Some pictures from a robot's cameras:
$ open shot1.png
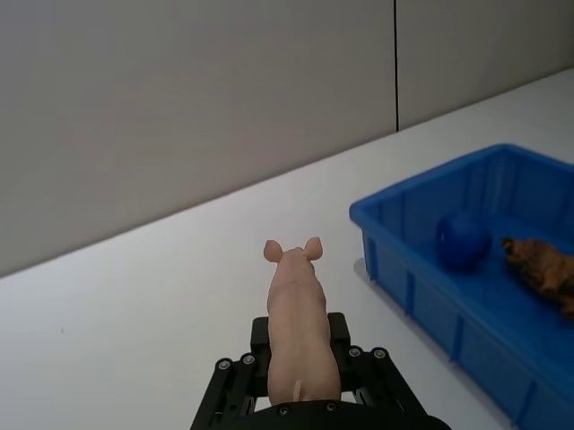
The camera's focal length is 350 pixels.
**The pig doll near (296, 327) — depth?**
I'd say 152 millimeters.

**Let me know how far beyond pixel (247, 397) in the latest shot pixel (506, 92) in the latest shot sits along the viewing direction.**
483 millimeters behind.

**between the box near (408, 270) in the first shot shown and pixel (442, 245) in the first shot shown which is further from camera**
I'd go with pixel (442, 245) in the first shot shown.

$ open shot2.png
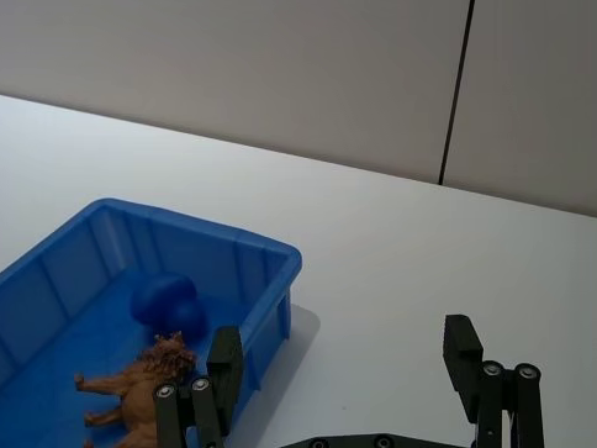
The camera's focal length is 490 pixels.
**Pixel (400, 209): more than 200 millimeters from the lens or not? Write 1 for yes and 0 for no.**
1

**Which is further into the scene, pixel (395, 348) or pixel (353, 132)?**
Pixel (353, 132) is more distant.

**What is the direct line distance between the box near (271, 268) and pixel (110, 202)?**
I get 141 millimeters.

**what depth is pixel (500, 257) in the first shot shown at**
305 millimeters.

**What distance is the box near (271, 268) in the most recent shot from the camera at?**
It's roughly 350 millimeters from the lens.

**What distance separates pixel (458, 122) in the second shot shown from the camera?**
That's 483 millimeters.

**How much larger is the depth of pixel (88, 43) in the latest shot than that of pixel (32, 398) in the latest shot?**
Pixel (88, 43) in the latest shot is farther by 280 millimeters.

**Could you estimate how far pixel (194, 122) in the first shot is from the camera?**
Pixel (194, 122) in the first shot sits about 440 millimeters away.

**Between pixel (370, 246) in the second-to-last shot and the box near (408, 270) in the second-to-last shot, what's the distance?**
About 51 millimeters.

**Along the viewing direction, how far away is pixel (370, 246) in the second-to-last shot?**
Maybe 286 millimeters.

